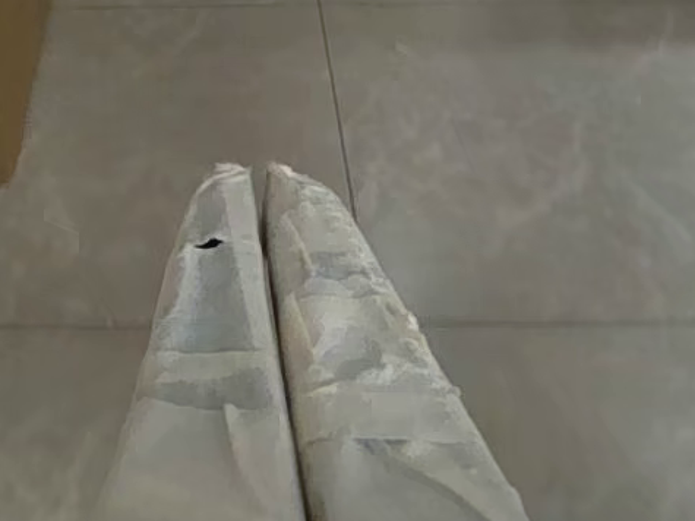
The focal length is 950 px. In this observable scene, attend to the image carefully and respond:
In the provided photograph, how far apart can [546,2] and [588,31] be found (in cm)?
8.8

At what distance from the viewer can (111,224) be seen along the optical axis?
1056 millimetres

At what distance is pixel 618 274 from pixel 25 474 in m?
0.65

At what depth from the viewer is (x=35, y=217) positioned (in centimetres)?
105.0

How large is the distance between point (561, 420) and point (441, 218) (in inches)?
11.04

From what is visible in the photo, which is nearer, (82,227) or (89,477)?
(89,477)

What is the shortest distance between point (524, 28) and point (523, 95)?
0.16 metres

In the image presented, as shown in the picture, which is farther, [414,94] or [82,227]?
[414,94]

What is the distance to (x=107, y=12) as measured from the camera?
1.36m

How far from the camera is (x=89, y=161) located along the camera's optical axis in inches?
44.21

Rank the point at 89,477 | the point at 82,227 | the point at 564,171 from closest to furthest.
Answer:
1. the point at 89,477
2. the point at 82,227
3. the point at 564,171

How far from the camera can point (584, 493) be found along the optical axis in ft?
2.92

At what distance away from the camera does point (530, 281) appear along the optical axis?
1065mm

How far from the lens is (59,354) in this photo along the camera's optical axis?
3.030ft

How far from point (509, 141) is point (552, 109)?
0.302 feet

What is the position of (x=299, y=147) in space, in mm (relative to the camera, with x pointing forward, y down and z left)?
(1173, -138, 63)

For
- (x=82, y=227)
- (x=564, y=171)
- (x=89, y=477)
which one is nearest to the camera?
(x=89, y=477)

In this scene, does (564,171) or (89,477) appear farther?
(564,171)

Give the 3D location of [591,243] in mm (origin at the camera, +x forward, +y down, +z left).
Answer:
(1115, -19, -261)

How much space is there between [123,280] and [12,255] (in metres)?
0.13

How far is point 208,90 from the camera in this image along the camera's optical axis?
1248mm

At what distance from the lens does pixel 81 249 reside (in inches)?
40.37

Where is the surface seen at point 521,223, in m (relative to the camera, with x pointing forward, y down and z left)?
(1.126, -0.042, -0.189)
